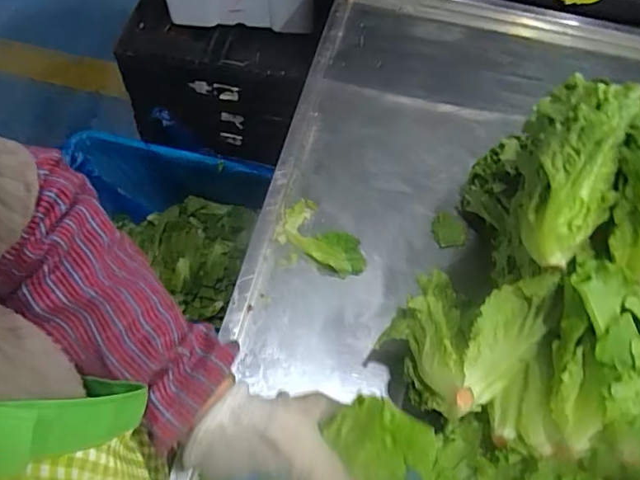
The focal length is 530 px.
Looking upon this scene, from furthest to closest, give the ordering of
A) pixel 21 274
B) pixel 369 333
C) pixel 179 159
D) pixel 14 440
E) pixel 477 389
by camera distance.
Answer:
pixel 179 159
pixel 369 333
pixel 477 389
pixel 21 274
pixel 14 440

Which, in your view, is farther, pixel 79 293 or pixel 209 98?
pixel 209 98

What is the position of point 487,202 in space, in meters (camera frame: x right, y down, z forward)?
(0.183, -0.041, 0.578)

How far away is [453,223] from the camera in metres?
0.63

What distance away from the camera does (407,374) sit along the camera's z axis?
1.480 feet

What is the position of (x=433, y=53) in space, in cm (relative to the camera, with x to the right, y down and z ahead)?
(18.4, -30.2, 85.6)

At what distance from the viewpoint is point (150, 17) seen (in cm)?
105.9

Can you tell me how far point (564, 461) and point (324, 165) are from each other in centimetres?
41.1

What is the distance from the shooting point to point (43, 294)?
13.20 inches

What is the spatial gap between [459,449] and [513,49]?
2.133 feet

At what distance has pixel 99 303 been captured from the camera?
344mm

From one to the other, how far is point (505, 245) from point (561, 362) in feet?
0.56

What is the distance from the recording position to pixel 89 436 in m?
0.24

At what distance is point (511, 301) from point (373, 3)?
1.851 feet

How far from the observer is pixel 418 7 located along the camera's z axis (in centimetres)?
80.3

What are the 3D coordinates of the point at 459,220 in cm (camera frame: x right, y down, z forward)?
(16.8, -2.3, 63.3)

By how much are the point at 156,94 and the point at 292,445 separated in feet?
3.14

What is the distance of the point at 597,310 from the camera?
0.33 meters

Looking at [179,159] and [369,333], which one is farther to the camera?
[179,159]

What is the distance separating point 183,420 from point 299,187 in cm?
35.5

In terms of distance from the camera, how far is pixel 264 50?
108.1 centimetres

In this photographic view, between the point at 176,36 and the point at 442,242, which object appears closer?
the point at 442,242

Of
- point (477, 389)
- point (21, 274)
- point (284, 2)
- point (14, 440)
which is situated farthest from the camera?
point (284, 2)
